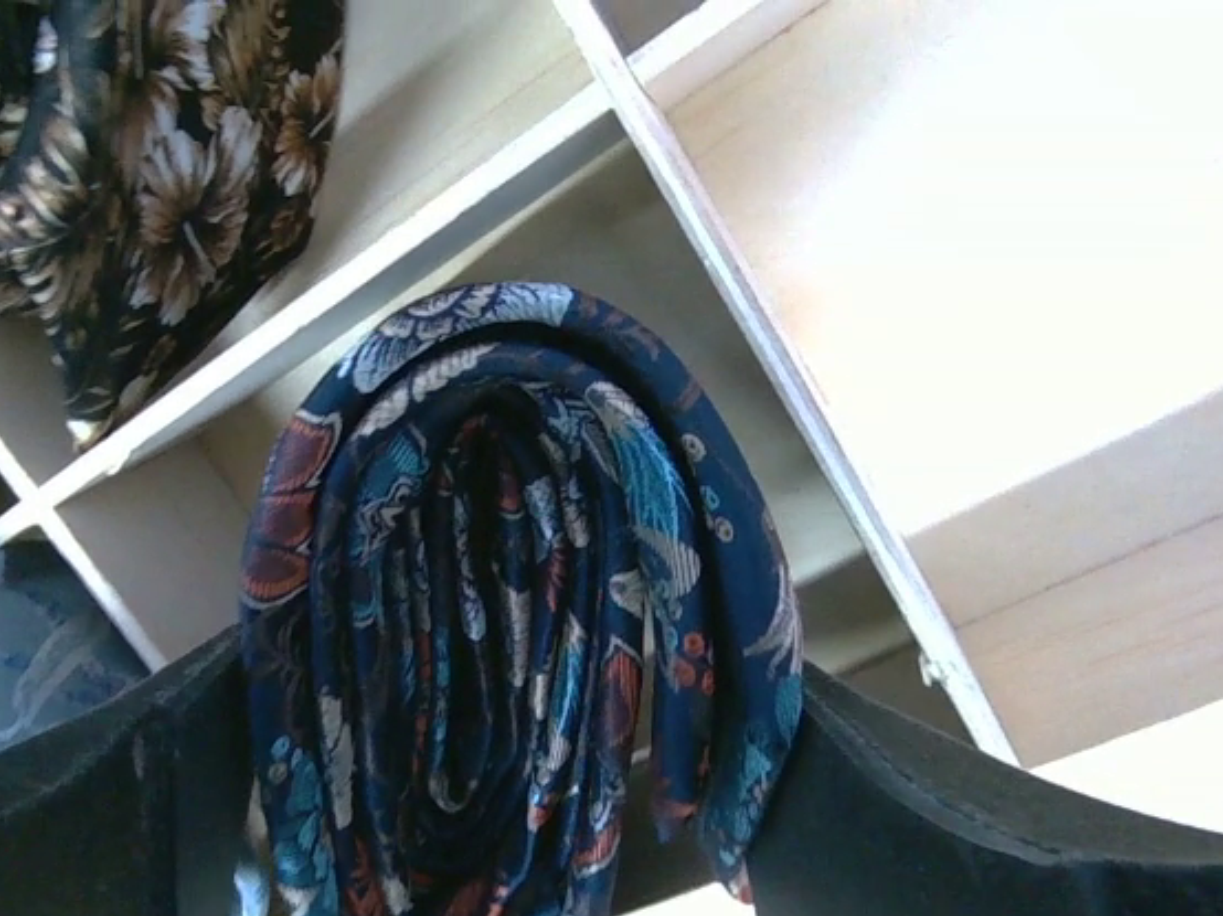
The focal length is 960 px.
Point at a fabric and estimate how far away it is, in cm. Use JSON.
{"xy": [511, 517], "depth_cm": 14.5}
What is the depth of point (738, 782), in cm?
11.3
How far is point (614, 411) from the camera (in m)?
0.106
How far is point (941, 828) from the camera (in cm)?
7.5
